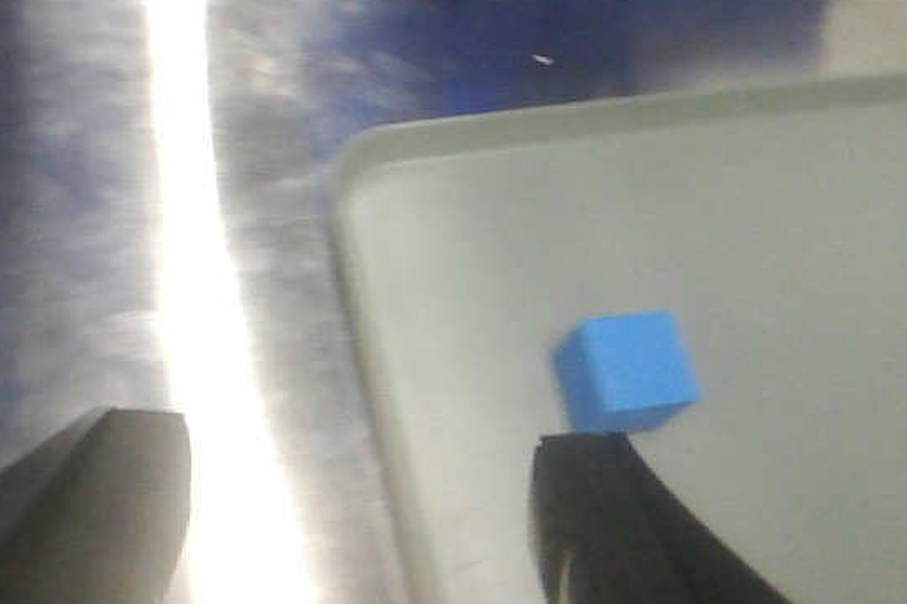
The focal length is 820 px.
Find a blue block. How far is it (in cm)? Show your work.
Position in the image: (626, 371)
Edges: (563, 390), (686, 355)
Apparent size = √((686 - 563)² + (390 - 355)²) = 128 px
Actual size ≈ 4.6 cm
Distance = focal length × actual size / apparent size = 820 × 4.6 / 128 = 29.5 cm
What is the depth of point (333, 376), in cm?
31.7
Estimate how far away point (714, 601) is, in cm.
7.9
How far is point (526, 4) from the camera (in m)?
0.43
